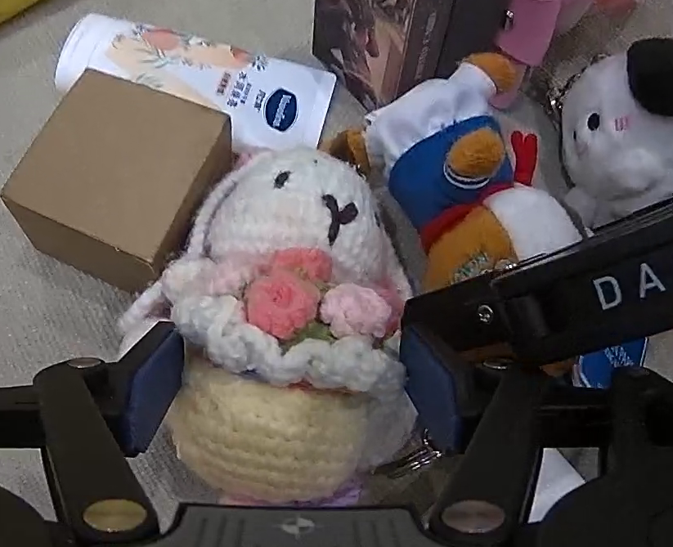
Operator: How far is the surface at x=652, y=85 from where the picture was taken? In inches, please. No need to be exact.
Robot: 8 inches.
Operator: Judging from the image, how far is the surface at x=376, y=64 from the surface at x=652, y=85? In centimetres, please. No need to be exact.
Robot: 11 centimetres.
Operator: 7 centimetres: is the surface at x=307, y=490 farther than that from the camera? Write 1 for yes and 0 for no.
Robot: 1
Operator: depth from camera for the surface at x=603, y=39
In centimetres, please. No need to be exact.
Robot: 27 centimetres.
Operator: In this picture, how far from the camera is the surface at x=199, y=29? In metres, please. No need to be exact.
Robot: 0.27 metres.
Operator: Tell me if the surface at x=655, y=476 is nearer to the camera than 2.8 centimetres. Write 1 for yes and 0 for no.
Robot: 0
